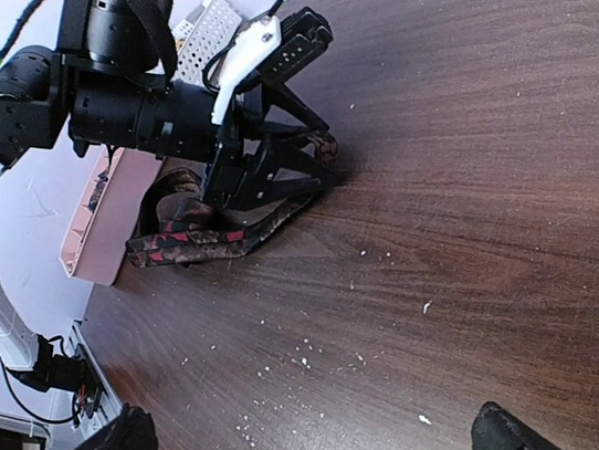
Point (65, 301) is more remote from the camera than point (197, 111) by 48.6 cm.
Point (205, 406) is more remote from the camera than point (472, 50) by 6.1 cm.
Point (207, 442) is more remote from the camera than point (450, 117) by 4.6 cm.
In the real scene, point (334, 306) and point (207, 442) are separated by 18.5 cm, point to point.
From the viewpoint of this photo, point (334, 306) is 26.8 cm away.
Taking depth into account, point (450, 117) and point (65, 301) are 83.8 cm apart.
